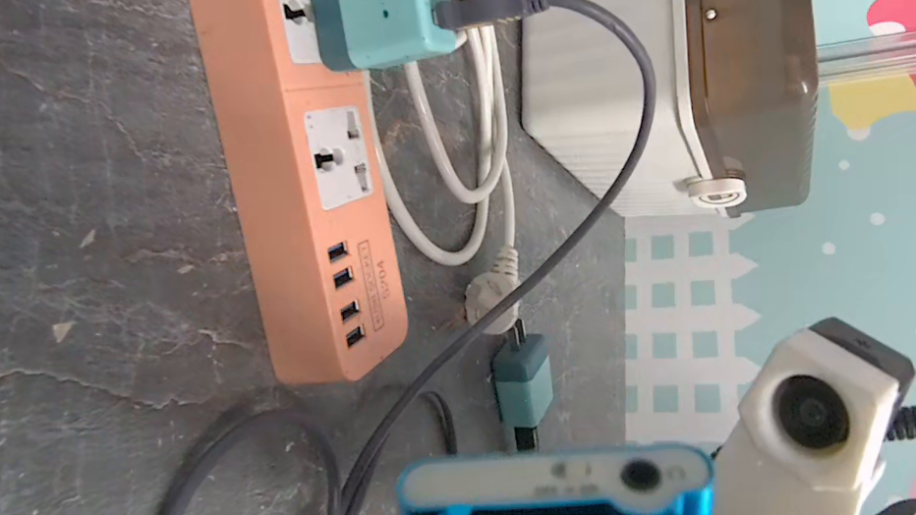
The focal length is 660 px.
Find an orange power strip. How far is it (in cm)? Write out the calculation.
Location: (302, 144)
Opposite edges: (227, 163), (375, 130)
Apparent size = √((375 - 227)² + (163 - 130)²) = 152 px
True size ≈ 5.6 cm
Depth = focal length · true size / apparent size = 660 · 5.6 / 152 = 24.3 cm
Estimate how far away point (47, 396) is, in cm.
17.2
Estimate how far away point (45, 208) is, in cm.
17.6
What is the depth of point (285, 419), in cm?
23.6
